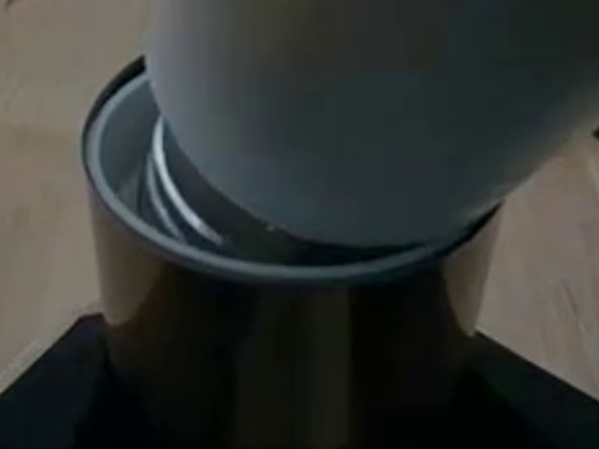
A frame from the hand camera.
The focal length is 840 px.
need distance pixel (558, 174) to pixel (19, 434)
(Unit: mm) approximately 182 millimeters
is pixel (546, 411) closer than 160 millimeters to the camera yes
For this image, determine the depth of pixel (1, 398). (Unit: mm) approximately 77 millimeters
